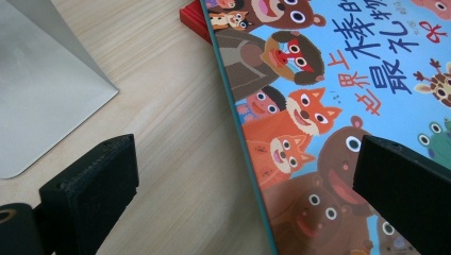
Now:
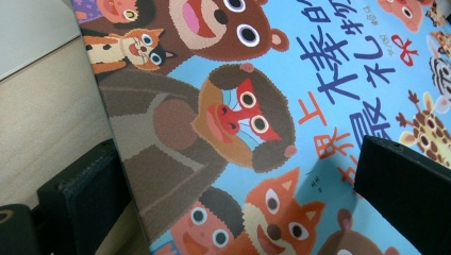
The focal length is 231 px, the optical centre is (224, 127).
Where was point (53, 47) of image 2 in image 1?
[95, 109]
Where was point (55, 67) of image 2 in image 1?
[97, 123]
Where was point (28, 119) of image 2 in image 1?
hidden
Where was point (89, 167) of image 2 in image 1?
on the gripper
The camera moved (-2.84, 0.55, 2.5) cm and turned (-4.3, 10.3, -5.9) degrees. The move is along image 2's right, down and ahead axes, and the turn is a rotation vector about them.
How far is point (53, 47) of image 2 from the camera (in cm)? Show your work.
Same point in image 1: (95, 109)
Lens distortion: small
With the camera's turn undone = (95, 109) rotated by (4.3, -10.3, 5.9) degrees = (36, 70)
Shift in y = 70 − 47 = 23 px
Pixels from centre = 70 − 127 = -57 px
Depth = (focal length × move down − pixels from centre × move ahead) / shift = (231 × 0.55 − (-57) × 2.5) / 23 = (127.05 − (-142.5)) / 23 = 269.55 / 23 = 11.7 cm
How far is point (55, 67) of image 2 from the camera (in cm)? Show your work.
Same point in image 1: (97, 123)
Lens distortion: small
With the camera's turn undone = (97, 123) rotated by (4.3, -10.3, 5.9) degrees = (37, 87)
Shift in y = 87 − 67 = 20 px
Pixels from centre = 87 − 127 = -40 px
Depth = (focal length × move down − pixels from centre × move ahead) / shift = (231 × 0.55 − (-40) × 2.5) / 20 = (127.05 − (-100)) / 20 = 227.05 / 20 = 11.4 cm
